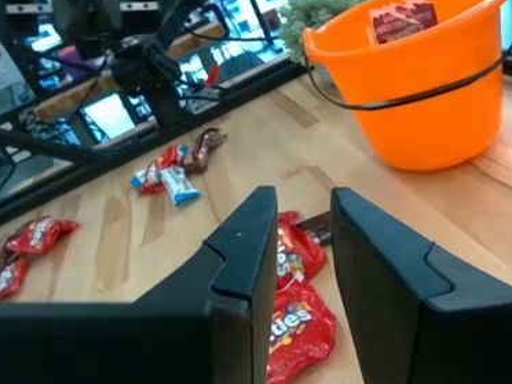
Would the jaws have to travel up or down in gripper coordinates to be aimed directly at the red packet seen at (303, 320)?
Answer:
Down.
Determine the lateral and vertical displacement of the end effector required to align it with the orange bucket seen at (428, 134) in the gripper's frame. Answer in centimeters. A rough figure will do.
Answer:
Right 11 centimeters, down 7 centimeters.
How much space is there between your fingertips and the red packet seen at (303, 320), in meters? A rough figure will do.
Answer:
About 0.21 meters.
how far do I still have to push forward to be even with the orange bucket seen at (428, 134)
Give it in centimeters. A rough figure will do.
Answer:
About 24 centimeters.
